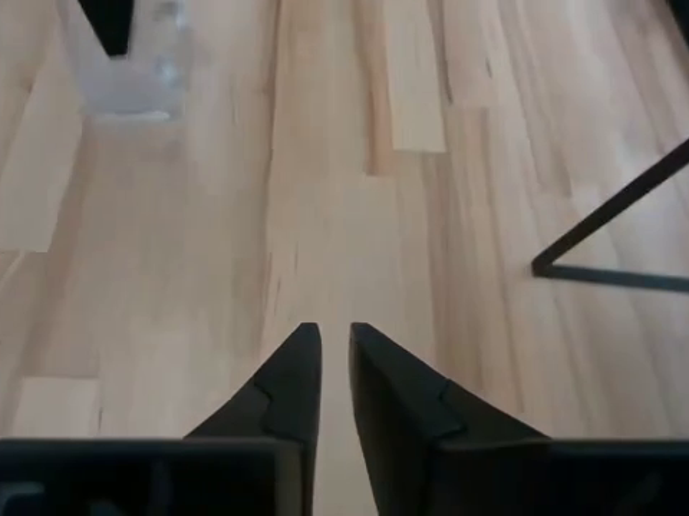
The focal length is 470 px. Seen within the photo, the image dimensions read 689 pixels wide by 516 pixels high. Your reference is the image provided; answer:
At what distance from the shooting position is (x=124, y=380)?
257 mm

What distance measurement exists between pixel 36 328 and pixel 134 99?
174mm

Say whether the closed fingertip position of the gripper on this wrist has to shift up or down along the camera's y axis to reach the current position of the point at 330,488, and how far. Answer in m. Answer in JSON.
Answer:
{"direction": "down", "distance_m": 0.107}

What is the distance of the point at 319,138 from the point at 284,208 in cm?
6.8

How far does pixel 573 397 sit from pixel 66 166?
1.207 ft

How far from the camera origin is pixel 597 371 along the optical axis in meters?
0.315

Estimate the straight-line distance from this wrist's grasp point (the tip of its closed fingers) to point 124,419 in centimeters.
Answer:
19.8

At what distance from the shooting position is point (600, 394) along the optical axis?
1.015 feet

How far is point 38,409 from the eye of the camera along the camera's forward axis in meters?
0.242

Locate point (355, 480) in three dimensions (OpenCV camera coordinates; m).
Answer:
(0.005, 0.124, 0.259)

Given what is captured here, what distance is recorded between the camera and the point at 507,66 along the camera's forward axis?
425mm

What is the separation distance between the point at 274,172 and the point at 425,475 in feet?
0.962

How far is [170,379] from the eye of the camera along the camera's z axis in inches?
10.34

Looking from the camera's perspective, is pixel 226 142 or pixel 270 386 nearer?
pixel 270 386

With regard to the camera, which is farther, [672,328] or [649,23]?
[649,23]

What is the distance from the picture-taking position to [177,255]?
0.969 feet

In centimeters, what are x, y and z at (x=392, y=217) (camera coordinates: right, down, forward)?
(3.3, -2.9, 33.7)

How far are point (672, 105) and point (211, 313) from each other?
43.4 centimetres

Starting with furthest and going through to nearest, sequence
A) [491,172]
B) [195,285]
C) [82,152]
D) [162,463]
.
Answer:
1. [491,172]
2. [82,152]
3. [195,285]
4. [162,463]

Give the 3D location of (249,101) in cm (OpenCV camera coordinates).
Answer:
(-7.5, -12.3, 36.0)

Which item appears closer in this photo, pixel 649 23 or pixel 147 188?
pixel 147 188

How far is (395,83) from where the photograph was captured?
15.52 inches

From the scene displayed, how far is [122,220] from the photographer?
11.75 inches

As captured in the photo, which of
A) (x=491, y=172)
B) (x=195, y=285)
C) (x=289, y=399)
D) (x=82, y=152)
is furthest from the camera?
(x=491, y=172)

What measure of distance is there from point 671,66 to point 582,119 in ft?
0.421

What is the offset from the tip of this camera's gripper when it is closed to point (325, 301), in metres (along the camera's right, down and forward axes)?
(-0.013, 0.009, 0.191)

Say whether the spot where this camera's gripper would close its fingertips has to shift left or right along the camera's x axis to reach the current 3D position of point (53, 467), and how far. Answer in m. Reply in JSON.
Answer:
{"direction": "left", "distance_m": 0.022}
